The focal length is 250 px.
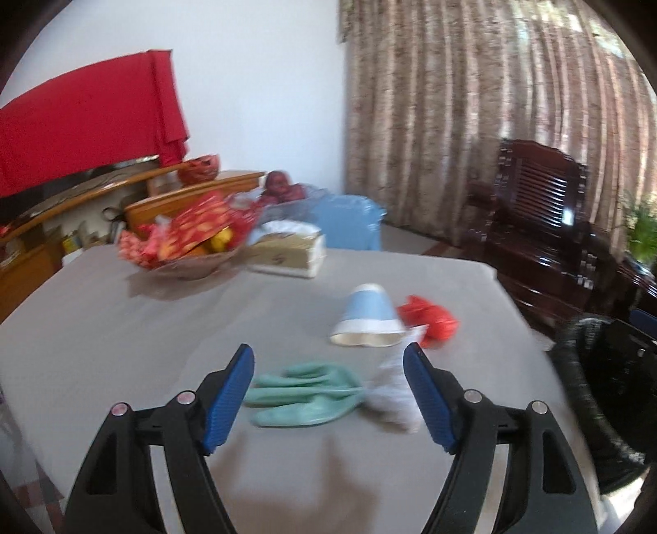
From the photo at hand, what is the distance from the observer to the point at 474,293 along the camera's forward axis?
0.402 m

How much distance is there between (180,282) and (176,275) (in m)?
0.042

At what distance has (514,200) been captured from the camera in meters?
1.302

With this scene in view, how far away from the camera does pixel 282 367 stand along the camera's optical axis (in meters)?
0.273

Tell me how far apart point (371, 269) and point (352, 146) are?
2.258 m

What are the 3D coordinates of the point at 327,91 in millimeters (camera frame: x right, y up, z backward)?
(-15, 1811, -1924)

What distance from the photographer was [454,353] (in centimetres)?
28.6

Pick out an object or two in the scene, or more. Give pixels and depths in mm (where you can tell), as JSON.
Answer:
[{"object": "red plastic scrap", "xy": [429, 321]}, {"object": "green glove", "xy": [304, 396], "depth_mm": 219}, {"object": "grey table", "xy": [122, 328], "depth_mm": 300}, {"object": "crumpled white tissue", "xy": [393, 394], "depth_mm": 186}, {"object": "crushed paper cup", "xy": [365, 318], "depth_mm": 296}]

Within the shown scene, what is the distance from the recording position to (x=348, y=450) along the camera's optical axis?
0.186 metres

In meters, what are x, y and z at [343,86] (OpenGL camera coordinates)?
(0.157, 1.995, -2.025)

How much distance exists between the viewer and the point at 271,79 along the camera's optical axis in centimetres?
149.9

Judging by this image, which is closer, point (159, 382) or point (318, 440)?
point (318, 440)

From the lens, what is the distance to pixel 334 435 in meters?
0.200

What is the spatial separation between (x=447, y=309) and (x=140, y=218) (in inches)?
49.59

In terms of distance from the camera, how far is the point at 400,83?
1.645 m

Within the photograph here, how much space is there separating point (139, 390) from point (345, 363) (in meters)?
0.254

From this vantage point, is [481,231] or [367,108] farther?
[367,108]
